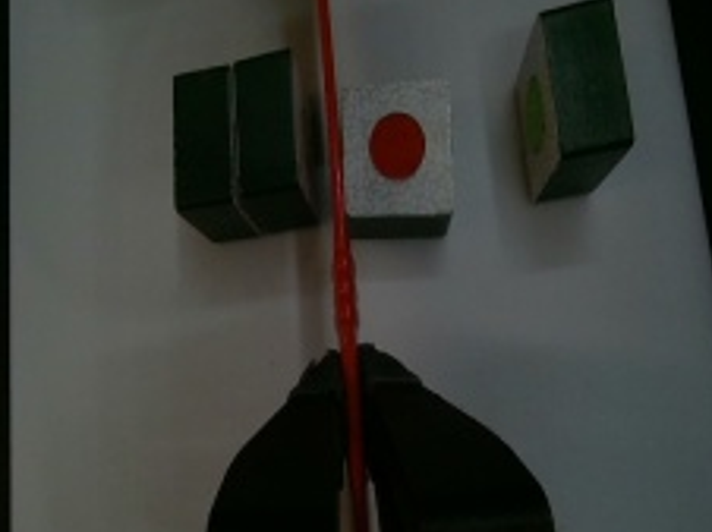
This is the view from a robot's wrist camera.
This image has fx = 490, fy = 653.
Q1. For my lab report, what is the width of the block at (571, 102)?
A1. 3.5 cm.

